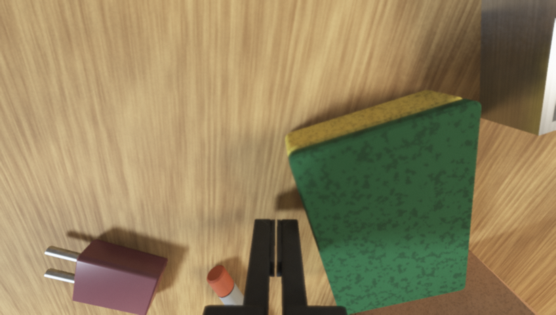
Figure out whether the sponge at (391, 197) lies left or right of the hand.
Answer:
Right.
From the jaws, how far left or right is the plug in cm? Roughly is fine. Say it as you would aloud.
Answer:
Nine centimetres left.
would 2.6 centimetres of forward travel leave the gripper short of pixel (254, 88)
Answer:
Nope.
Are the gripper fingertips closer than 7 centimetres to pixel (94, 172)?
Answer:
Nope.
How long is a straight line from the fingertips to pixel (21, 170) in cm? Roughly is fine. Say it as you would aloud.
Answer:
Twelve centimetres.
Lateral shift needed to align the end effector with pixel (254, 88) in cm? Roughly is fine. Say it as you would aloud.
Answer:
One centimetre left.
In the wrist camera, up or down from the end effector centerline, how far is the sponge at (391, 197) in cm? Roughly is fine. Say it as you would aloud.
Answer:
Three centimetres up.
